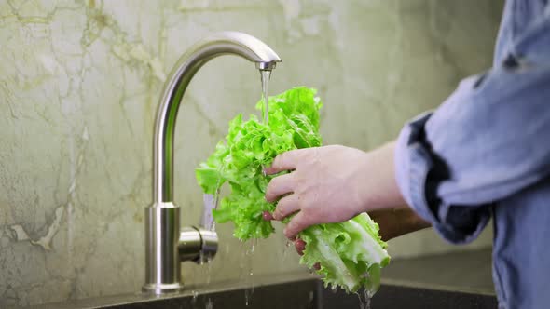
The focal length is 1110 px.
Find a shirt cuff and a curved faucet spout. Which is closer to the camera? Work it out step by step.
Shirt cuff: pixel (426, 184), depth ≈ 110.0 cm
Curved faucet spout: pixel (179, 89), depth ≈ 149.4 cm
Comparison: 110.0 < 149.4
Closer: shirt cuff
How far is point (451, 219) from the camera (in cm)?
111.8
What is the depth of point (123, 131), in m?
1.600
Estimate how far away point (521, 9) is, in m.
1.105
